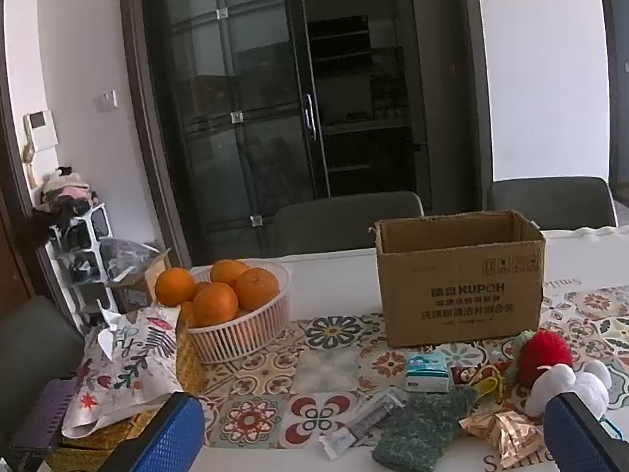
If a detector's box for the green fuzzy knit mitten landed squarely on the plush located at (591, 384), is the box displaced to the left or right of where it belongs? Format: JSON Answer: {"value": "right"}
To slip past the green fuzzy knit mitten without contact, should the gripper travel along the left or right part of the frame? Format: JSON Answer: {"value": "left"}
To slide the plush to the nearest side edge of the photo, which way should it move, right or left? Format: JSON Answer: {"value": "right"}
